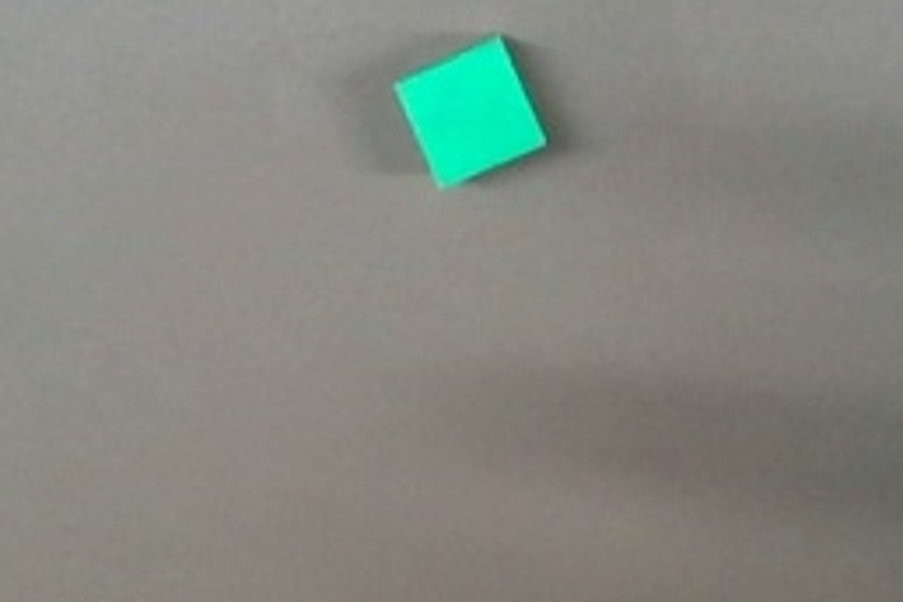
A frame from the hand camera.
From this vantage point, how far off is the small bright green cube?
Answer: 0.42 m
Looking at the picture, what's the actual width of the small bright green cube?
Answer: 0.04 m
